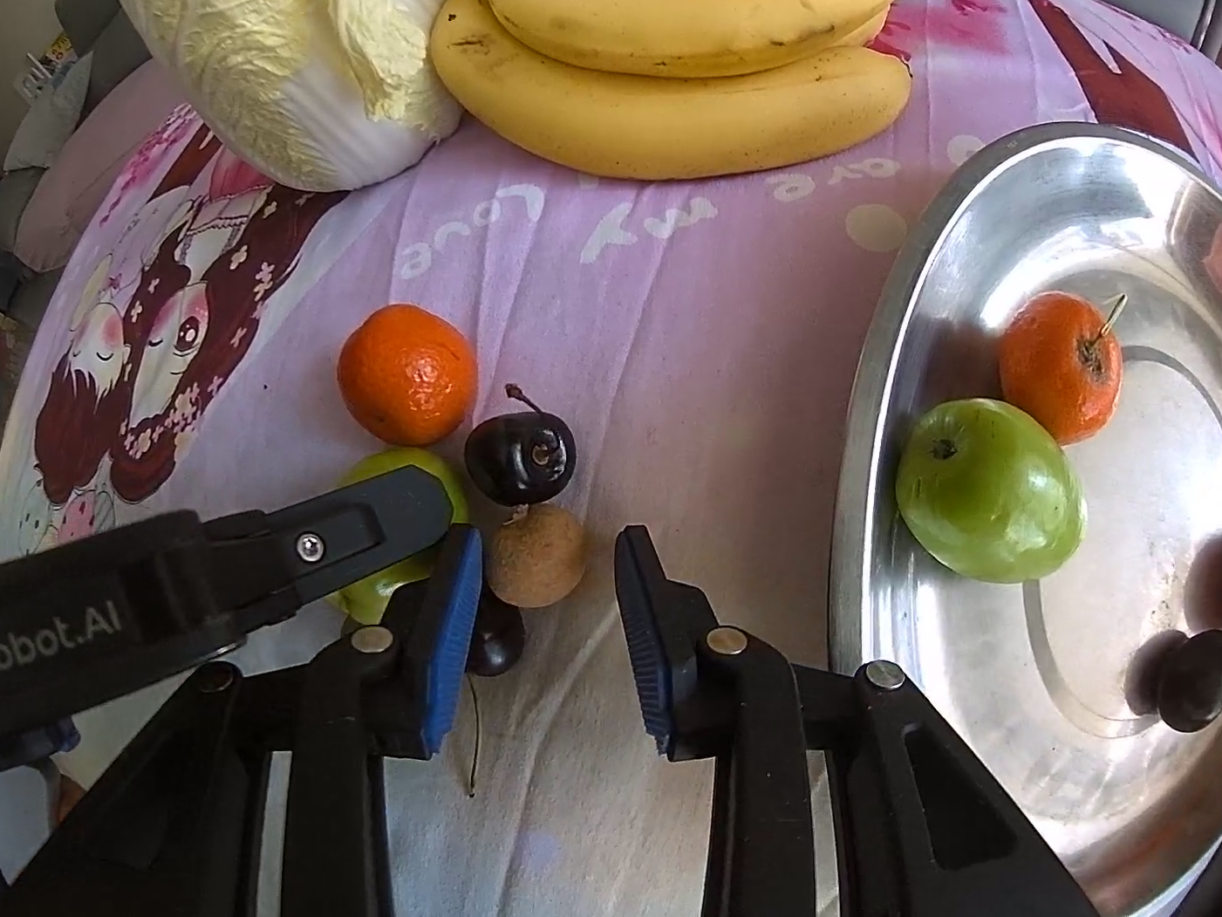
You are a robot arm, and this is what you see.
> From the viewpoint of someone looking back toward the camera, is the green fruit located at (990,493) right of the dark cherry located at (520,458)?
no
> Someone faces the lens and wants the dark cherry located at (520,458). Starting from the green fruit located at (990,493), which way should they reach, their left or right?
right
> If the arm drove the camera straight at either of the green fruit located at (990,493) or the dark cherry located at (520,458) at the same speed, which would leave less time to stop before impact?
the green fruit
> If you moved straight from the lens to each object at the same pace, which trip, to the green fruit located at (990,493) or the dark cherry located at (520,458), would be quicker?
the green fruit
